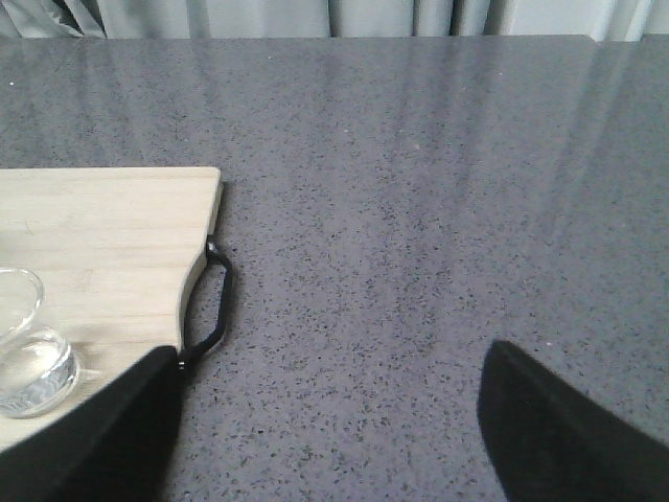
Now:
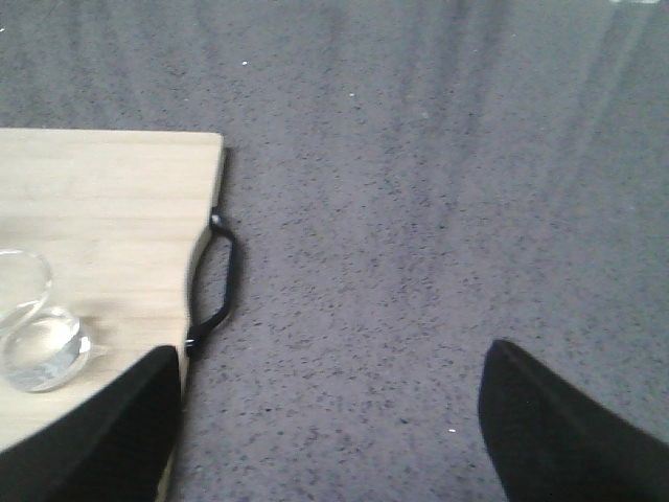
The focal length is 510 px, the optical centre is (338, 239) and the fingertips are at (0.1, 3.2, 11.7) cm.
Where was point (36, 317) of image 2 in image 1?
[26, 342]
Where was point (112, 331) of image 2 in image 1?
[103, 355]
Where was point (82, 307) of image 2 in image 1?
[73, 334]
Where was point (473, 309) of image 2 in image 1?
[469, 325]
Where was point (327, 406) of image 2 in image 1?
[321, 426]
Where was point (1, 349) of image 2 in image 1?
out of view
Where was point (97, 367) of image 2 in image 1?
[86, 391]
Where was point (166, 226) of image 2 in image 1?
[162, 254]
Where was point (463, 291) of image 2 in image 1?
[458, 308]
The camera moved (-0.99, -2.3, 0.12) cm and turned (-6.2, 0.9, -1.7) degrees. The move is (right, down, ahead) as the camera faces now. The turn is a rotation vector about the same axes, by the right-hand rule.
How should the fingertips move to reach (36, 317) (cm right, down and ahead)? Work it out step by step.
Same point in image 1: (26, 342)
Lens distortion: small
With the camera's turn undone = (26, 342) rotated by (6.2, -0.9, 1.7) degrees = (18, 277)
Disparity in y = 277 − 317 = -40 px
Pixels from centre = 277 − 239 = 38 px
Depth = (focal length × move down − pixels from centre × move ahead) ÷ disparity = (510 × (-2.3) − 38 × 0.12) ÷ (-40) = (-1173 − 4.56) ÷ (-40) = -1177.56 ÷ (-40) = 29.4 cm
Right of the camera ≈ -17.2 cm
Down from the camera ≈ 4.4 cm
Offset = (right, down, depth) − fingertips = (-17.2, 4.4, 29.4) − (0.1, 3.2, 11.7) = (-17.3, 1.2, 17.7) cm
Would closing now pinch that exact spot? no
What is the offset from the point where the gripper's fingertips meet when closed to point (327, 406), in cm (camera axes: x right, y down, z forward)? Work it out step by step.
Same point in image 1: (321, 426)
Lens distortion: small
With the camera's turn undone = (321, 426) rotated by (6.2, -0.9, 1.7) degrees = (309, 365)
Disparity in y = 365 − 406 = -41 px
Pixels from centre = 365 − 239 = 126 px
Depth = (focal length × move down − pixels from centre × move ahead) ÷ disparity = (510 × (-2.3) − 126 × 0.12) ÷ (-41) = (-1173 − 15.12) ÷ (-41) = -1188.12 ÷ (-41) = 29.0 cm
Right of the camera = (x − centre x) × depth ÷ focal length = (327 − 338) × 29.0 ÷ 510 = -0.6 cm
Down from the camera = (y − centre y) × depth ÷ focal length = (406 − 239) × 29.0 ÷ 510 = 9.5 cm
Offset = (right, down, depth) − fingertips = (-0.6, 9.5, 29.0) − (0.1, 3.2, 11.7) = (-0.7, 6.3, 17.3) cm
Would closing now pinch that exact spot? no
